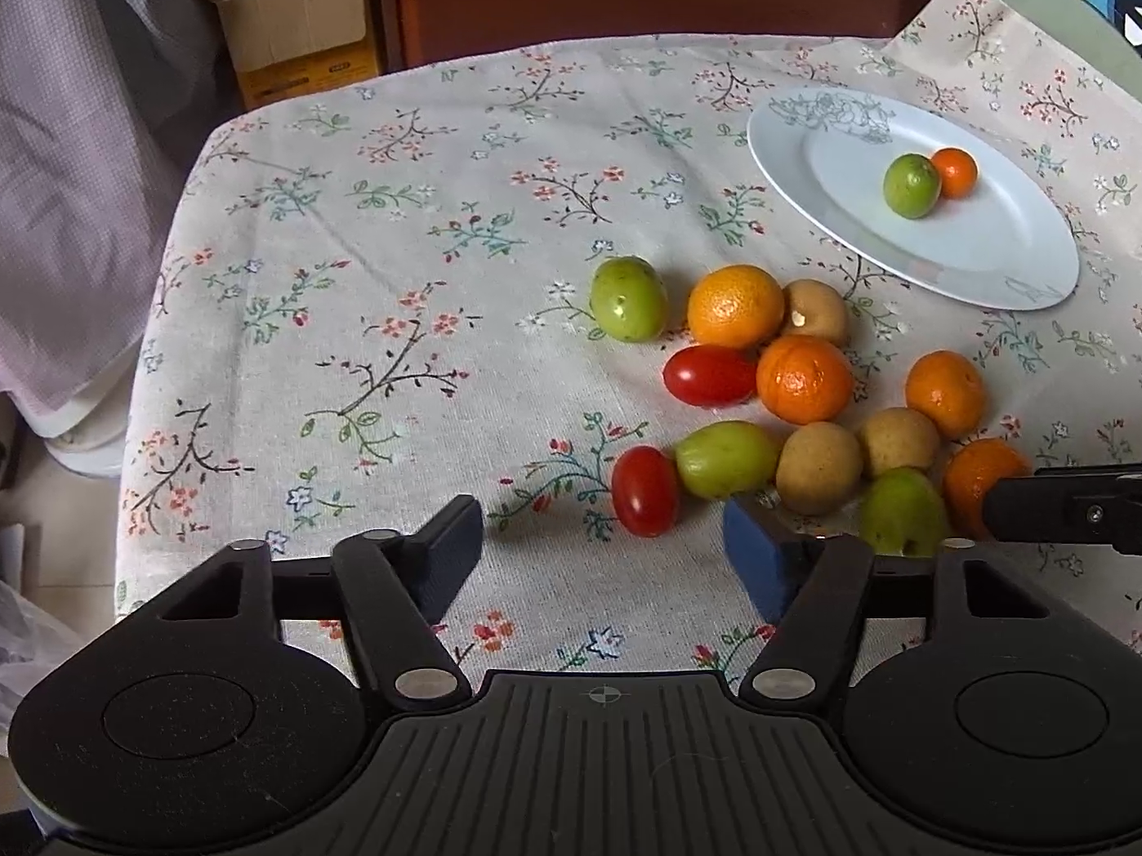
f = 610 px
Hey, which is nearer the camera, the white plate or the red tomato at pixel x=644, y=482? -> The red tomato.
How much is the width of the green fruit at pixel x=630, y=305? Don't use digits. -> One inch.
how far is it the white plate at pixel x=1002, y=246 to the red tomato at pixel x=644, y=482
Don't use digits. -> Ten inches.
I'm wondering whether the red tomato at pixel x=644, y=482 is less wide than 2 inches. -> Yes.
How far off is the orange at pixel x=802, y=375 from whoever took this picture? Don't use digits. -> Seven inches.
